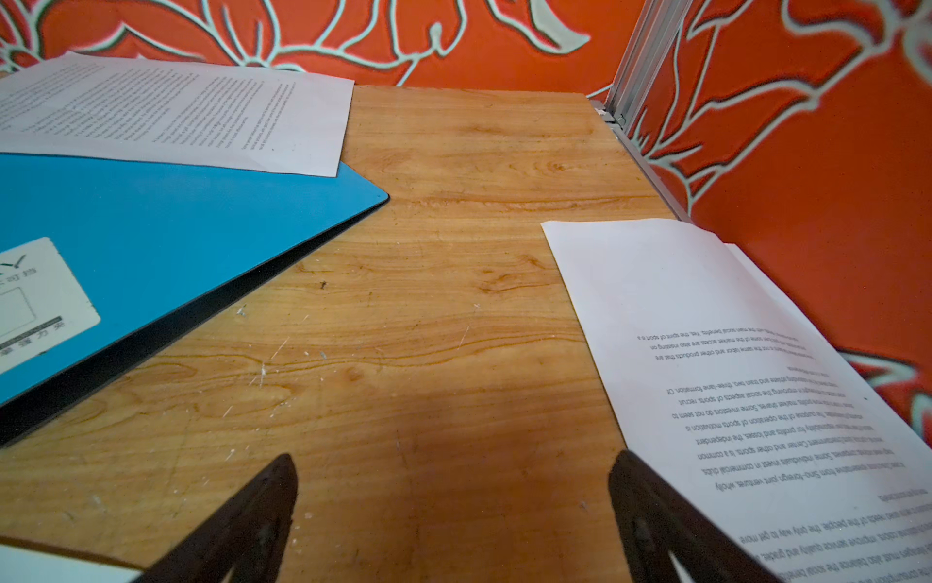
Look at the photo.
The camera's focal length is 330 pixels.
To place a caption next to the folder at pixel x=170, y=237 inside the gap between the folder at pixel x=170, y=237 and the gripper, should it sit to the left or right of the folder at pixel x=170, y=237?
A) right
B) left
A) right
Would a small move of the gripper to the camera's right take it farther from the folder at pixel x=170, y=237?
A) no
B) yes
B) yes
